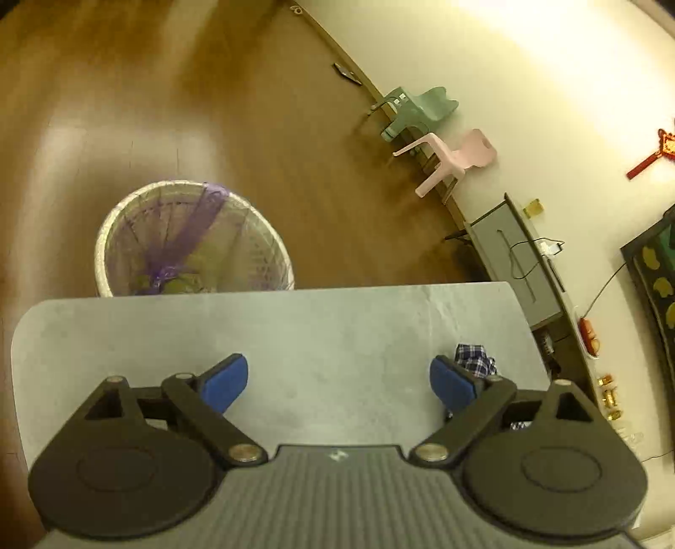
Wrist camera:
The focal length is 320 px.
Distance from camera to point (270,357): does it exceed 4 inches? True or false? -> True.
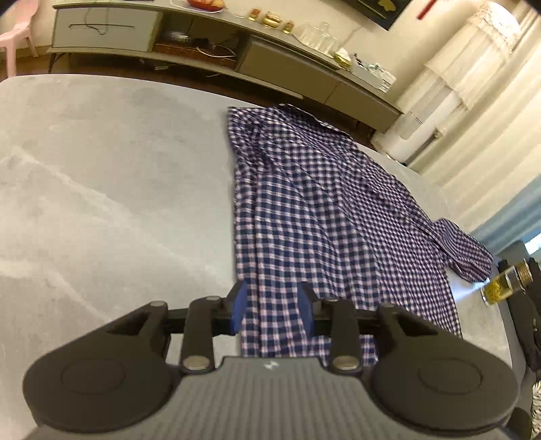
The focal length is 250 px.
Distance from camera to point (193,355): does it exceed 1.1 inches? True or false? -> True.
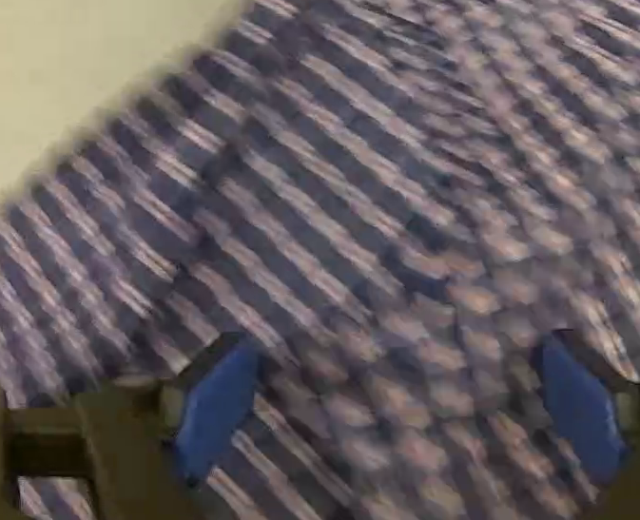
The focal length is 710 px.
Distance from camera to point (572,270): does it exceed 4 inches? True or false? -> True.
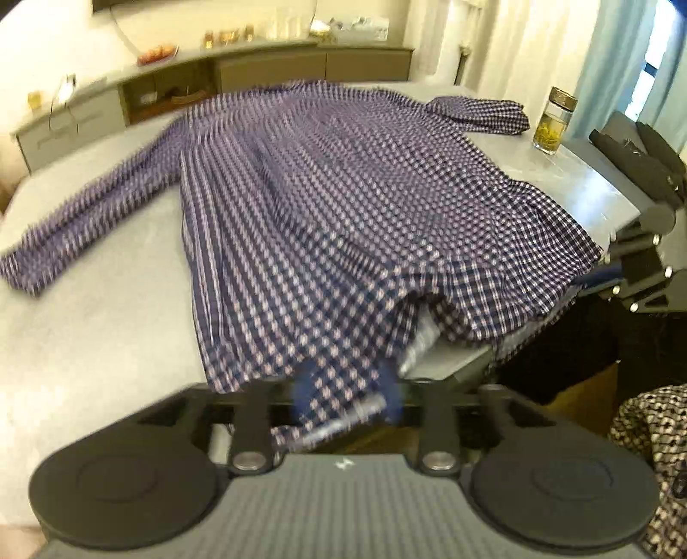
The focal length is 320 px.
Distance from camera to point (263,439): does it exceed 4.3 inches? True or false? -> False.
